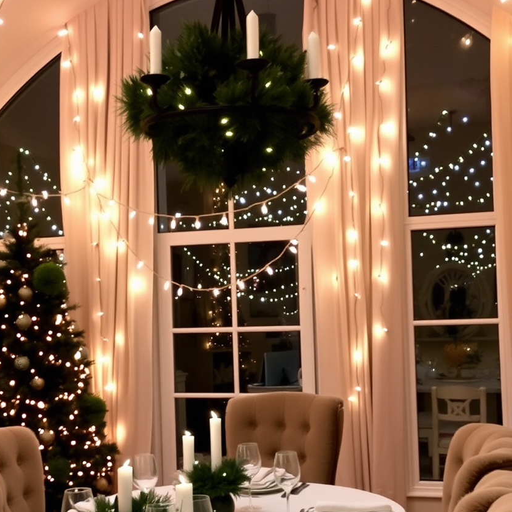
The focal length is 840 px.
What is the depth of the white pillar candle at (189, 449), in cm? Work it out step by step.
Edge pixels: (187, 430), (188, 472)
Actual span: about 13.4 cm
Span in pixels = sqrt((188 - 187)^2 + (472 - 430)^2) = 42 px
Depth = focal length * actual span / span in pixels = 840 * 13.4 / 42 = 268.0 cm
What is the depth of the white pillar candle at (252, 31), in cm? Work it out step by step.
Edge pixels: (251, 10), (252, 59)
Actual span: about 12.5 cm
Span in pixels = sqrt((252 - 251)^2 + (59 - 10)^2) = 49 px
Depth = focal length * actual span / span in pixels = 840 * 12.5 / 49 = 214.3 cm
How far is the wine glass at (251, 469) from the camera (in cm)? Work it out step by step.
Edge pixels: (239, 444), (253, 507)
Actual span: about 21.4 cm
Span in pixels = sqrt((253 - 239)^2 + (507 - 444)^2) = 65 px
Depth = focal length * actual span / span in pixels = 840 * 21.4 / 65 = 276.6 cm
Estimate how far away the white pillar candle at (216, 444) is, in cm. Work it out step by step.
Edge pixels: (214, 411), (216, 468)
Actual span: about 18.8 cm
Span in pixels = sqrt((216 - 214)^2 + (468 - 411)^2) = 57 px
Depth = focal length * actual span / span in pixels = 840 * 18.8 / 57 = 277.1 cm
